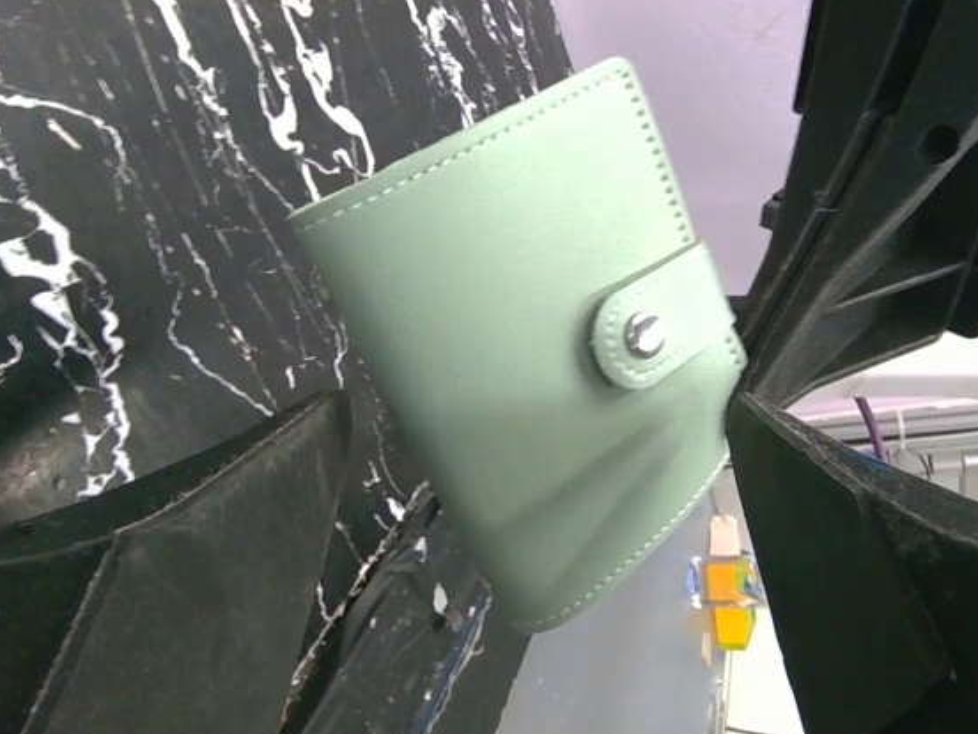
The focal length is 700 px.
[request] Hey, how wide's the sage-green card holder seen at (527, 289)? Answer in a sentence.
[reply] To fit around the sage-green card holder seen at (527, 289), the fingers should spread 7.4 cm.
